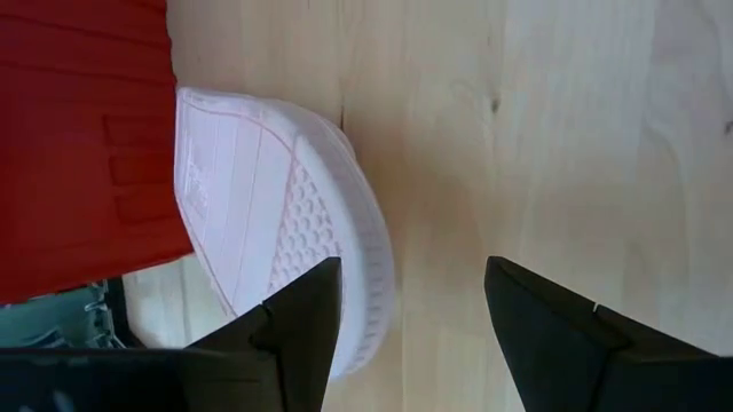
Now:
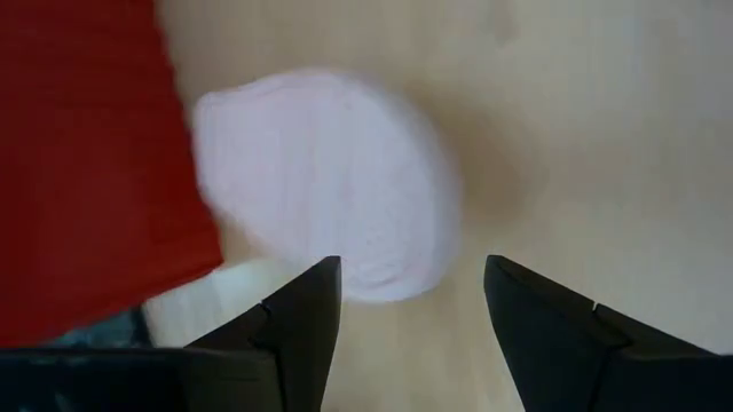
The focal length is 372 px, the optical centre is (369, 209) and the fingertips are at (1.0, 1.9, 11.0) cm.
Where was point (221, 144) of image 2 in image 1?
[189, 146]
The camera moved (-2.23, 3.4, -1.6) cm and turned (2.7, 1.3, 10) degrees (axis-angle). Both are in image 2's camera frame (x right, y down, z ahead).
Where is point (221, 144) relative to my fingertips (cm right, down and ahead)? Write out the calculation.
Same point in image 1: (189, 146)
Lens distortion: small
Without the rotation = (189, 146) rotated by (-2.7, -1.3, -10) degrees = (173, 196)
Disparity in y = 196 - 144 = 52 px
Pixels from centre = 196 - 209 = -13 px
Depth = (focal length · move down - pixels from centre · move ahead) / disparity = (372 · 3.4 - (-13) · (-1.6)) / 52 = (1264.8 - 20.8) / 52 = 1244 / 52 = 23.9 cm
Right of the camera = (x - centre x) · depth / focal length = (221 - 369) · 23.9 / 372 = -9.5 cm
Down from the camera = (y - centre y) · depth / focal length = (144 - 209) · 23.9 / 372 = -4.2 cm
From the fingertips = (right, down, depth) - fingertips = (-9.5, -4.2, 23.9) - (1.0, 1.9, 11.0) = (-10.5, -6.1, 12.9) cm
Between the fingers? no
